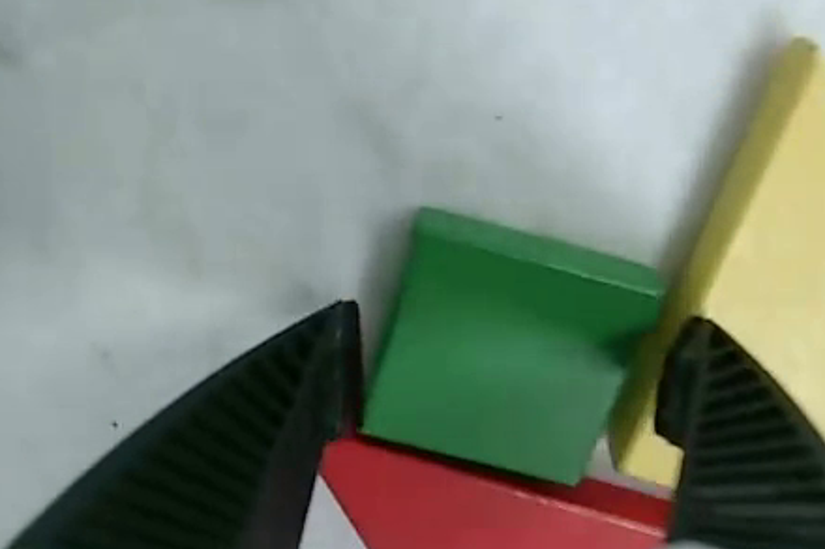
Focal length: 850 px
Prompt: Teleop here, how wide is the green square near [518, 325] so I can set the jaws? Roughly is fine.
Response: Looks like 3 cm.

